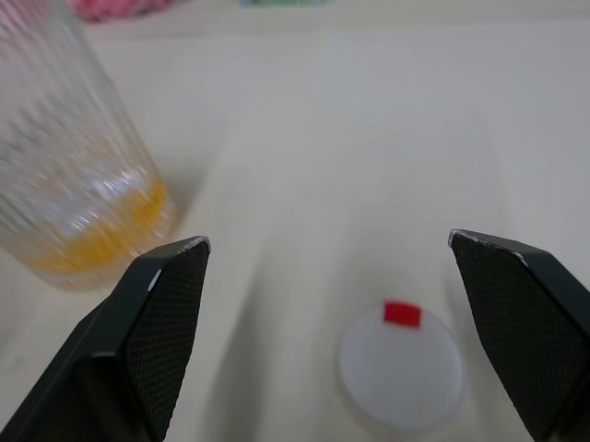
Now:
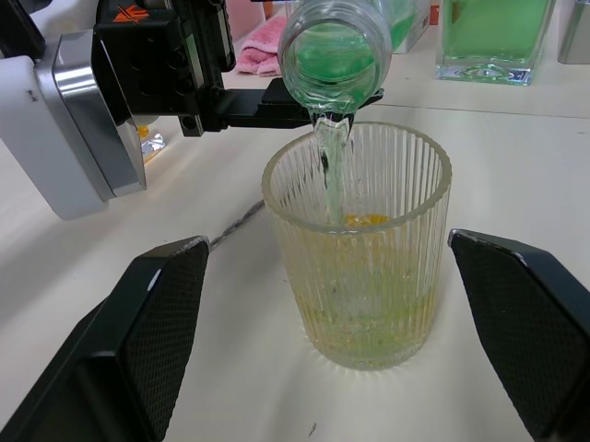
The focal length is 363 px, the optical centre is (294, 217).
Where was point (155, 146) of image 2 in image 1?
out of view
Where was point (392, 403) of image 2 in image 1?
hidden
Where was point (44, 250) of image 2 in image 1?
out of view
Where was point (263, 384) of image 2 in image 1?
out of view
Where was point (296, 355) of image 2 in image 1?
[27, 294]
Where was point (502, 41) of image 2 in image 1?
out of view
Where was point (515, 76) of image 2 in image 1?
out of view
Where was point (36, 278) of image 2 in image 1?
out of view
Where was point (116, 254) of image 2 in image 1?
out of view
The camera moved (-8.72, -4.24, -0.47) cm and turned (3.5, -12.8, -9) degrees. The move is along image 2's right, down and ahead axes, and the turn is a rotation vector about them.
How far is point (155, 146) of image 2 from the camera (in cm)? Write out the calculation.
Match in image 1: out of view, so can't triangulate
Depth by eye ~ 36.5 cm
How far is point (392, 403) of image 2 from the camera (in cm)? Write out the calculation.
Match in image 1: hidden, so can't triangulate
Depth by eye ~ 16.1 cm
